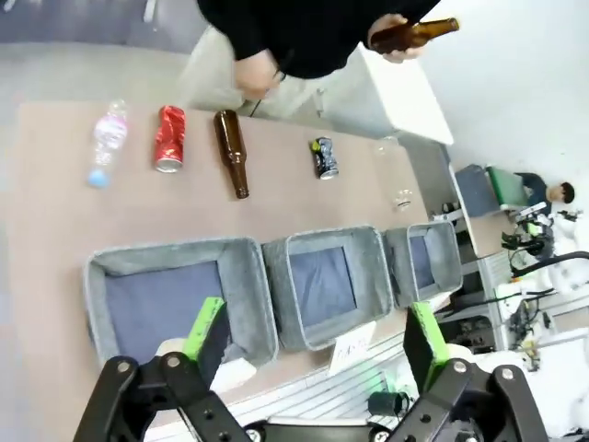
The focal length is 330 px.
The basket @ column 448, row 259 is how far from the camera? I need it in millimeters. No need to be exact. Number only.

1019

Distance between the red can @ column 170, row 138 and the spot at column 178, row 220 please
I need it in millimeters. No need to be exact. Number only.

154

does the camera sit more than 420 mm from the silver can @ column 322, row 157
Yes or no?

yes

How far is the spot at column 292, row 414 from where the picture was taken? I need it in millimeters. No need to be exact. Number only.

745

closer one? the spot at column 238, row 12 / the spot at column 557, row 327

spot at column 238, row 12

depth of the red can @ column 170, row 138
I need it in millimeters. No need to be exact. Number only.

578

